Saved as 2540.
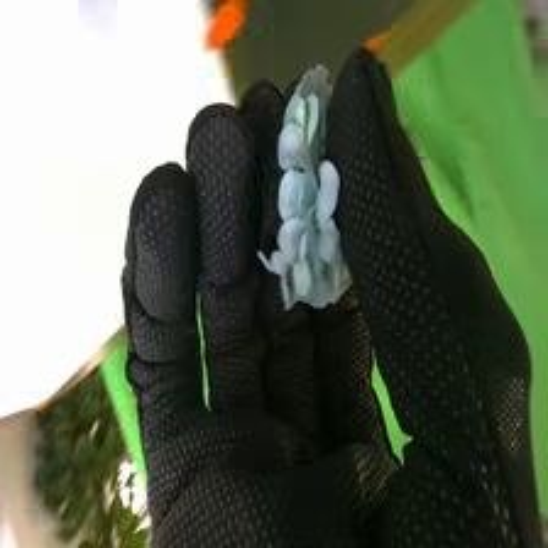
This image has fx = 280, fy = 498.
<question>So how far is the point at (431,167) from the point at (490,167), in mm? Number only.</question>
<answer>240</answer>
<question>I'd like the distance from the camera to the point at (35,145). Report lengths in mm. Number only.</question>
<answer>113</answer>
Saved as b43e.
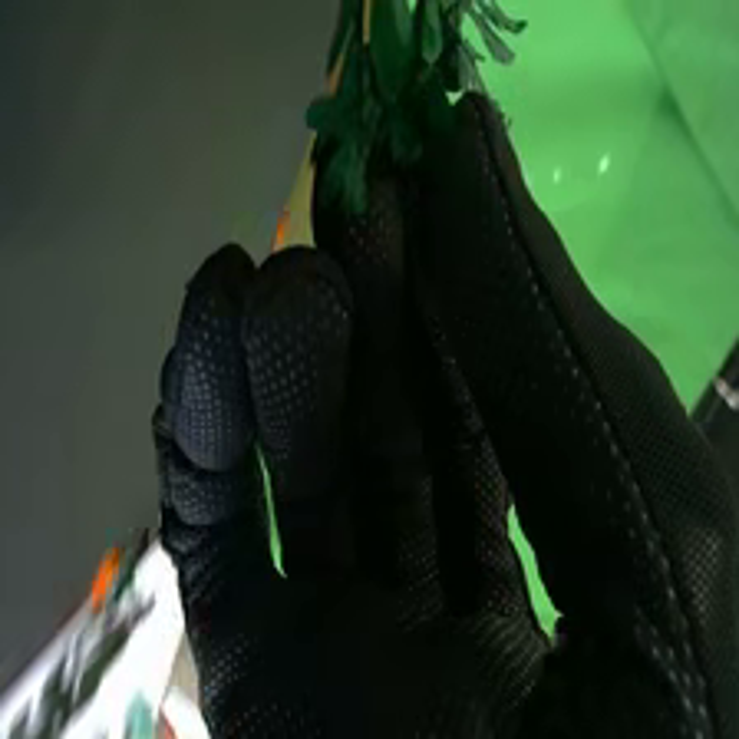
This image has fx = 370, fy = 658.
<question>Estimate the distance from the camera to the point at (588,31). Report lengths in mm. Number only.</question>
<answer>1018</answer>
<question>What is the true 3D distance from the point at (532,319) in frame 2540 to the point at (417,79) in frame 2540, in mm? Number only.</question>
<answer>733</answer>
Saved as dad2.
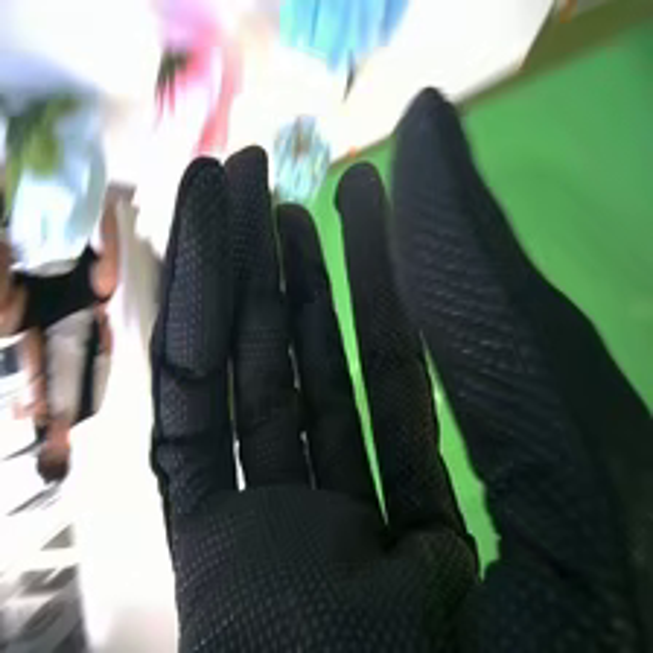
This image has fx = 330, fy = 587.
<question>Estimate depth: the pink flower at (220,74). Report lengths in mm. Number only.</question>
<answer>131</answer>
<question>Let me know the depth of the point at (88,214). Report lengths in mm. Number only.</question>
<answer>153</answer>
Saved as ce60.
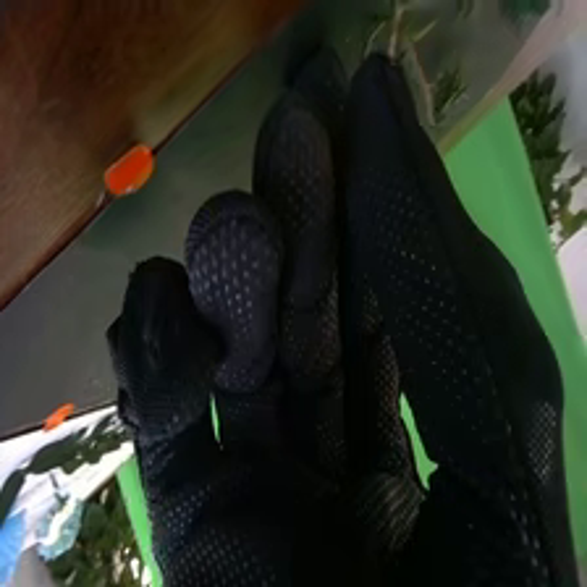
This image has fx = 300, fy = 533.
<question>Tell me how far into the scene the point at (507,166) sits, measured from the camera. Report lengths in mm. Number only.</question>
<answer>1264</answer>
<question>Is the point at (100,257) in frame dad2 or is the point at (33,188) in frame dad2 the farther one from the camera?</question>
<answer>point at (100,257) in frame dad2</answer>
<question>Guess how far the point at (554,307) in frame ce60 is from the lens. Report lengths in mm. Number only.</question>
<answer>1233</answer>
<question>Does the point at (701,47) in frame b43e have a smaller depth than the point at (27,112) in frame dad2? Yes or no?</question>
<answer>No</answer>
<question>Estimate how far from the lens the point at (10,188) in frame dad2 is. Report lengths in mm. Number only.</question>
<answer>138</answer>
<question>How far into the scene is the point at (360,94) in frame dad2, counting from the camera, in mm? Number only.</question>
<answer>240</answer>
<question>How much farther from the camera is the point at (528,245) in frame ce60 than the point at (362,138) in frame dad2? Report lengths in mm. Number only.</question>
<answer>924</answer>
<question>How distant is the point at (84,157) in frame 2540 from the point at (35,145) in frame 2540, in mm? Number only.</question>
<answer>19</answer>
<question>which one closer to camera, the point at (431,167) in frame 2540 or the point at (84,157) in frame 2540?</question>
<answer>point at (84,157) in frame 2540</answer>
